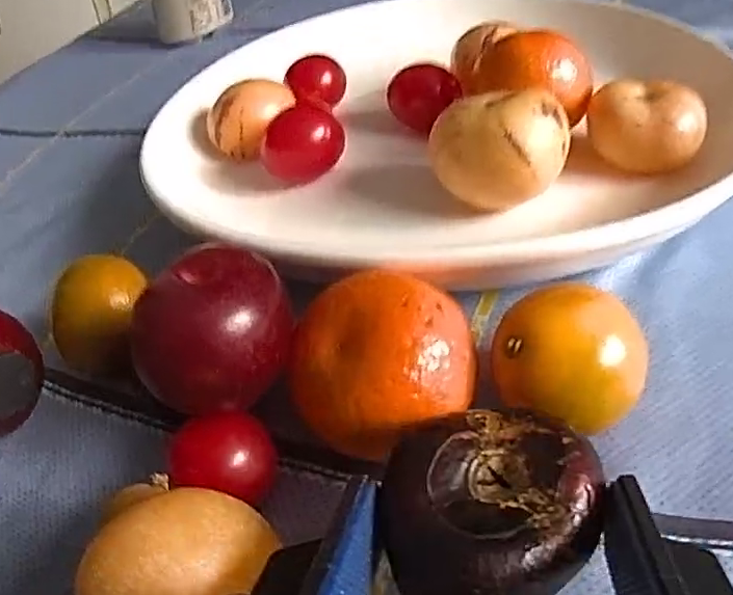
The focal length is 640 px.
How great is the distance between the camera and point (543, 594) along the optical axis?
101 mm

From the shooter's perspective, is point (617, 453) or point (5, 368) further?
point (5, 368)

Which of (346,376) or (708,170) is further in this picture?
(708,170)

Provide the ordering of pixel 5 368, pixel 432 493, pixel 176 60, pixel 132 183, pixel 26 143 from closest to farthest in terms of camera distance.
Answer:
pixel 432 493 → pixel 5 368 → pixel 132 183 → pixel 26 143 → pixel 176 60

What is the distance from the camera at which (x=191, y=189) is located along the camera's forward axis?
23.5cm

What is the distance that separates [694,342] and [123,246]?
8.81 inches

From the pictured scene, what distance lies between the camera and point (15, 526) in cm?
16.3

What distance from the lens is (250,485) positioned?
5.74 inches

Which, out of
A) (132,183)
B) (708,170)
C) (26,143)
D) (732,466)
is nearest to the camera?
(732,466)

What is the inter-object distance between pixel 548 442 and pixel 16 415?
15.9 cm

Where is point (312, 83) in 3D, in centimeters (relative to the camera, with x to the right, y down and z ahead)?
(-2.7, -9.7, 28.2)

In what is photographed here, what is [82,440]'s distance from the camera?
185 mm

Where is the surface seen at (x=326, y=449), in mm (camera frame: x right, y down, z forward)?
(-11, 39, 164)

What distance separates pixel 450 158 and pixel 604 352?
92 mm

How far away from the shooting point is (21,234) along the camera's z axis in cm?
29.3

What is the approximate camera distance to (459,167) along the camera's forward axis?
20.0 centimetres

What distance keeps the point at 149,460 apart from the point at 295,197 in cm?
11.5

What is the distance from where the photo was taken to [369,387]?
0.14 meters

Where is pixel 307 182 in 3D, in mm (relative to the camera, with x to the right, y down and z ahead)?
(-24, -45, 246)

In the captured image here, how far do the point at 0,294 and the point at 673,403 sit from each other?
10.70 inches

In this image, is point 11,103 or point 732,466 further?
point 11,103

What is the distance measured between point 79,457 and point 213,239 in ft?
0.26

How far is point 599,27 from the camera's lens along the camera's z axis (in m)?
0.30
